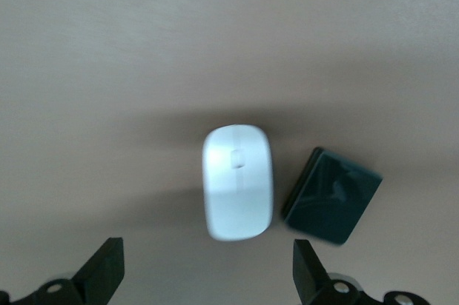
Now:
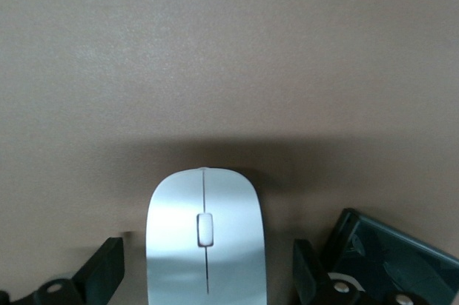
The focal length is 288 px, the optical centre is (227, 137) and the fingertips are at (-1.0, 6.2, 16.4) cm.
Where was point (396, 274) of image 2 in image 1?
[338, 189]
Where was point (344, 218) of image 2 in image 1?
[314, 153]
